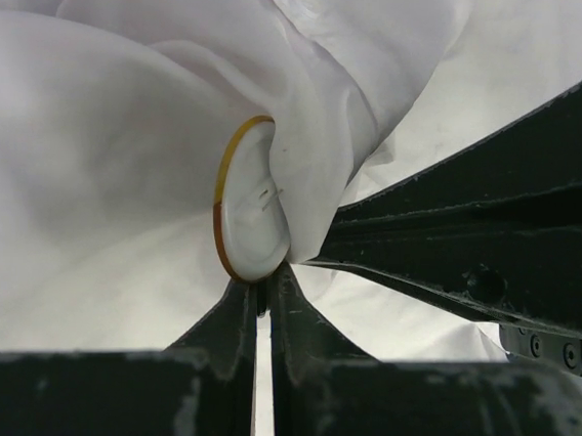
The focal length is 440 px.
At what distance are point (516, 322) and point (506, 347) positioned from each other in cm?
4.9

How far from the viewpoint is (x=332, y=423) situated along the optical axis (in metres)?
0.03

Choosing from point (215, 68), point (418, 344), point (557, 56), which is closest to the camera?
point (215, 68)

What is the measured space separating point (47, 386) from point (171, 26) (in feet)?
0.46

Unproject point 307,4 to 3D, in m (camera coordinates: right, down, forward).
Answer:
(0.005, -0.065, 0.135)

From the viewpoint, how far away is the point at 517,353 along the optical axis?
0.465 ft

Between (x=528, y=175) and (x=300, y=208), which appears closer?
(x=528, y=175)

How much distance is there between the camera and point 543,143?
3.54 inches

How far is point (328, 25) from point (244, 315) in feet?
0.30

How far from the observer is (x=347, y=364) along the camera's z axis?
0.110 ft

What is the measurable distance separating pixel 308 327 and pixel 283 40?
0.276ft

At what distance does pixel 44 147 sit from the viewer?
0.14 meters

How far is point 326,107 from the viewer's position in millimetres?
124

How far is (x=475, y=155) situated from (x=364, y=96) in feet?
0.13

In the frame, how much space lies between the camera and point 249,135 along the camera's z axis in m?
0.11

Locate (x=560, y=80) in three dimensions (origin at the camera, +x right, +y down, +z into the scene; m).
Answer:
(0.211, -0.108, 0.352)

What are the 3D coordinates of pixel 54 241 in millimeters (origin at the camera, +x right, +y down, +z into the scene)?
(-87, 9, 159)

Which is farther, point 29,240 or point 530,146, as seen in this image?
point 29,240

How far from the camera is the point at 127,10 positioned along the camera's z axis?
158mm

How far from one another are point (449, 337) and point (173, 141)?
26.9 cm

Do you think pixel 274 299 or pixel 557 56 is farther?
pixel 557 56

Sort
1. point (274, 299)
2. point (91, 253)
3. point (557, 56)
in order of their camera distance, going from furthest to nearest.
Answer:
point (557, 56), point (91, 253), point (274, 299)

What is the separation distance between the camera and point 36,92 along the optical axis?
0.13 m
